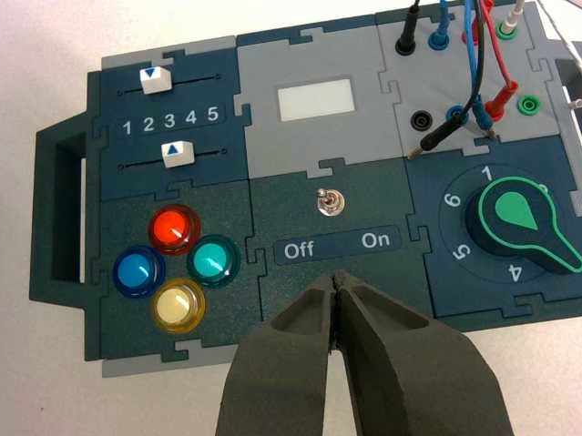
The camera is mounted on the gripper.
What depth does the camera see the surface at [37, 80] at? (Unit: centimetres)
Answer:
around 40.5 cm
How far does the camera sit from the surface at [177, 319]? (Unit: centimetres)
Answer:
around 23.4 cm
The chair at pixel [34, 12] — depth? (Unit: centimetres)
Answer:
chair not visible
